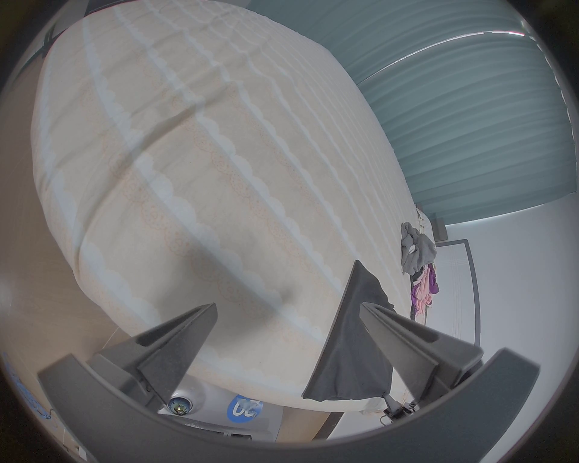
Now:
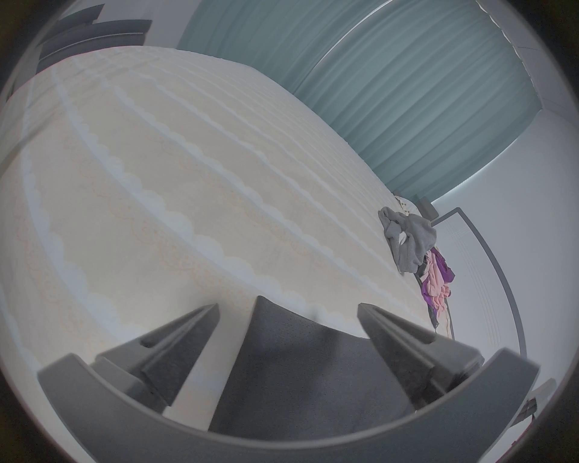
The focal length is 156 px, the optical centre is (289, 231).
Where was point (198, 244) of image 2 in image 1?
[343, 234]
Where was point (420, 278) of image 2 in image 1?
[413, 282]
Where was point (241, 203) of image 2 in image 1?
[352, 213]
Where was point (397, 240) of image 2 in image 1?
[408, 250]
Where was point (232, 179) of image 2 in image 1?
[349, 198]
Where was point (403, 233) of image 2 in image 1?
[414, 246]
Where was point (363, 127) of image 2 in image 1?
[410, 137]
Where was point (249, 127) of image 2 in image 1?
[349, 150]
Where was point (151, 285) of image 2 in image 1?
[332, 250]
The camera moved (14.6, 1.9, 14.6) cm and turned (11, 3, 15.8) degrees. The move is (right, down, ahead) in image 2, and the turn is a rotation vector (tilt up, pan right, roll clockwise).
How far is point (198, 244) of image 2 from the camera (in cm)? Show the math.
Same point in image 1: (343, 234)
Lens distortion: too large to triangulate
Estimated depth ≈ 10.4 cm
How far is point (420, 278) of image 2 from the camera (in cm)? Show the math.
Same point in image 1: (413, 282)
Lens distortion: too large to triangulate
Estimated depth ≈ 43.8 cm
